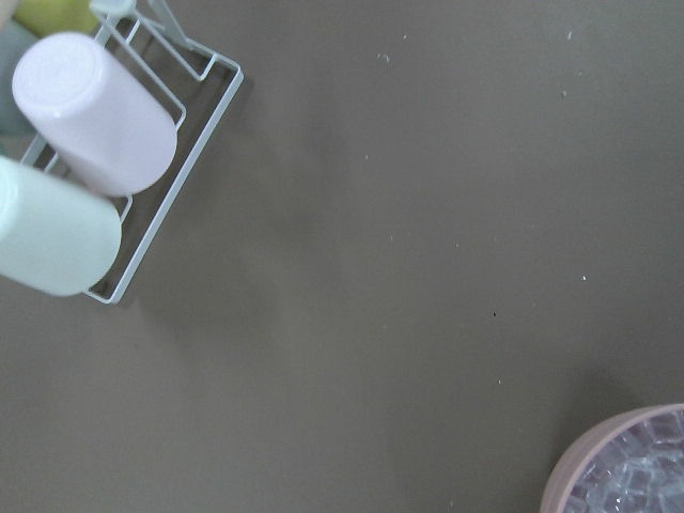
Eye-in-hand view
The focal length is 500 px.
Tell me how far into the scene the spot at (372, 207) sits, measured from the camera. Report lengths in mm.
423 mm

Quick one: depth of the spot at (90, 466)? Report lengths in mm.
400 mm

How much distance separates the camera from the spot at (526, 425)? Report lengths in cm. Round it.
40 cm

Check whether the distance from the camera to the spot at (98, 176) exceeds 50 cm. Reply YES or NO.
NO

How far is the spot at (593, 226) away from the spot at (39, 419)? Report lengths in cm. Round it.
49 cm

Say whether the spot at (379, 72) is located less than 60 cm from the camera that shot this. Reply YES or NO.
YES

